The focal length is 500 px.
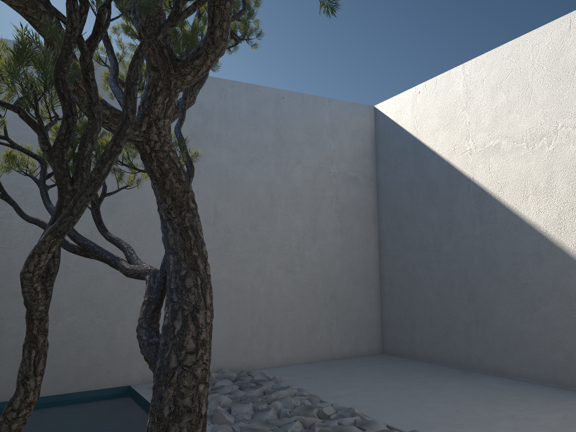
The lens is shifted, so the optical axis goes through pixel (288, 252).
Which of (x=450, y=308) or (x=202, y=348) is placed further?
(x=450, y=308)

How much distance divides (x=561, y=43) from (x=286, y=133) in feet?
8.07

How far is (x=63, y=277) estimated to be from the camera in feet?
12.9

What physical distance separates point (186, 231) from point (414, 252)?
390cm

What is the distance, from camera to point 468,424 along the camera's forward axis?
288 cm

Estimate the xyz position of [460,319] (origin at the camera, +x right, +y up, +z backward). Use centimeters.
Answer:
(157, -62, -452)

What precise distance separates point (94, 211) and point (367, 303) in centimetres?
392

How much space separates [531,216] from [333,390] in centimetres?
206

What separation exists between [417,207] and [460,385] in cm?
186

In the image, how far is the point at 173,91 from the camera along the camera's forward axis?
137cm

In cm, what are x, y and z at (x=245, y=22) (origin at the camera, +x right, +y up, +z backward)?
(-20, 111, -240)

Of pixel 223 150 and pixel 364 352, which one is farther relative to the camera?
pixel 364 352

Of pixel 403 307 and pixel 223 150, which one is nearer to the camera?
pixel 223 150

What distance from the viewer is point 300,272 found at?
5.01 m

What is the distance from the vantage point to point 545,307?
3.81 meters

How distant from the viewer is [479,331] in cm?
434

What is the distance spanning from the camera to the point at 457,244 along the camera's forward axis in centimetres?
456

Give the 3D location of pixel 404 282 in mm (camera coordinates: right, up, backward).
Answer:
(1206, -317, -5164)

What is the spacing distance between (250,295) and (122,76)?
9.56ft

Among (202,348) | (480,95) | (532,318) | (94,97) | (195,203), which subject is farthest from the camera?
(480,95)

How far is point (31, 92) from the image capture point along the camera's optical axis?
88 cm

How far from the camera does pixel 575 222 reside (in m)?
3.61

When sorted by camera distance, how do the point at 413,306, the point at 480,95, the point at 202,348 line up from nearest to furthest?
the point at 202,348 < the point at 480,95 < the point at 413,306
